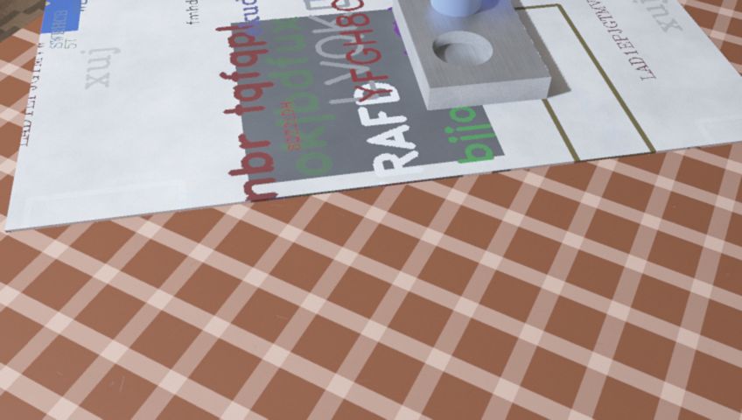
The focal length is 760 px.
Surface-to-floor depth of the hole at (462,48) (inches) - 0.4 inches
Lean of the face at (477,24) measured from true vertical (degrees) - 90 deg
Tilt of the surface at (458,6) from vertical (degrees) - 0 deg
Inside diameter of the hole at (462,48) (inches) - 1.5 inches
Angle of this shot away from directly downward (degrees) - 43 deg
